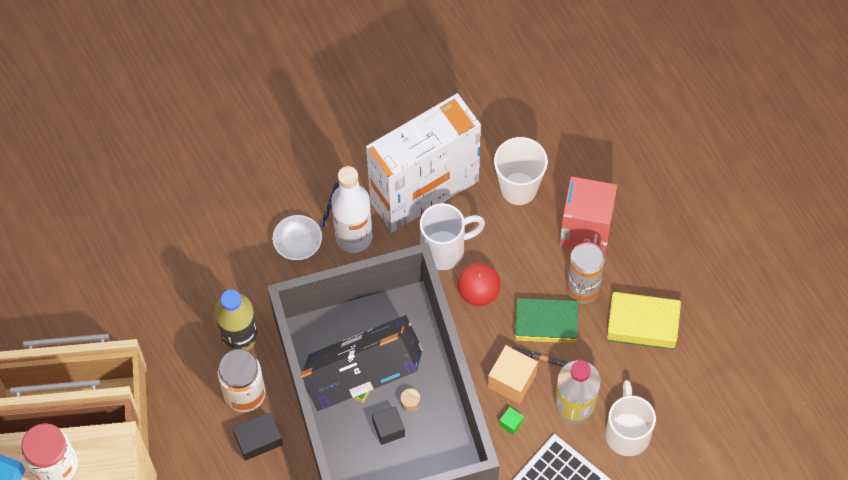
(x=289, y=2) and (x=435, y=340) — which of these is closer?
(x=435, y=340)

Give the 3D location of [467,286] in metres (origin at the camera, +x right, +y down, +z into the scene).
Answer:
(0.069, 0.074, 3.425)

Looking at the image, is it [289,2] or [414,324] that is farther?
[289,2]

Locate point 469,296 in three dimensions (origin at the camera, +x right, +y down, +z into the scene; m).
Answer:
(0.072, 0.089, 3.428)

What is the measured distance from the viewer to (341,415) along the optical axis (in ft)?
11.144

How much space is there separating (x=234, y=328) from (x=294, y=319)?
0.470 ft

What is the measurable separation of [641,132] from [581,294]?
0.329 metres

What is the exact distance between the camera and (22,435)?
312.9 centimetres

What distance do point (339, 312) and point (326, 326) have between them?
3.1 centimetres

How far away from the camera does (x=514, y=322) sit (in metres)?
3.460

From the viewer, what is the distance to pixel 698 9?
368.5cm

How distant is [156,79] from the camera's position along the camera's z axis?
364.2 cm

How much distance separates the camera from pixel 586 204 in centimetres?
340.7

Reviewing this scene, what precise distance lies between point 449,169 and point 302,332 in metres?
0.350

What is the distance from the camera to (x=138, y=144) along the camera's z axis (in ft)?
11.789

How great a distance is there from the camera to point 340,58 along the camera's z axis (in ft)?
11.989

